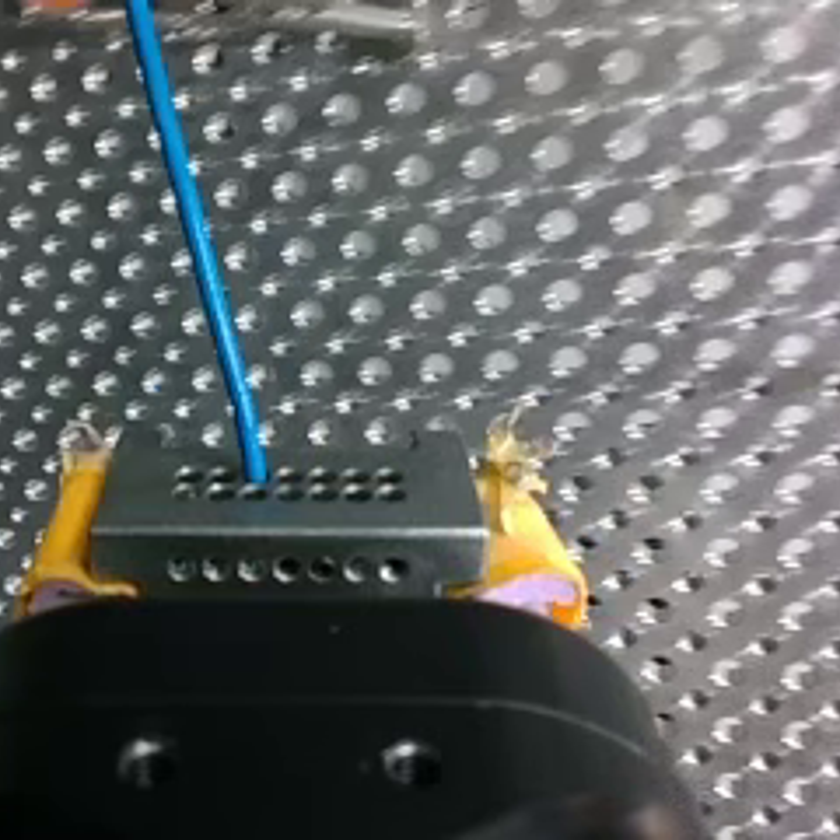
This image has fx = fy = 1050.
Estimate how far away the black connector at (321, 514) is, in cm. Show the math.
Actual size: about 4.1 cm
Opposite edges: (96, 514), (481, 514)
Apparent size = 481 - 96 = 385 px
Depth = focal length * actual size / apparent size = 1050 * 4.1 / 385 = 11.2 cm
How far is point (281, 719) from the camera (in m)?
0.078
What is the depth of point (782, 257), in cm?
28.5
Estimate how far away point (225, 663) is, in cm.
8.3
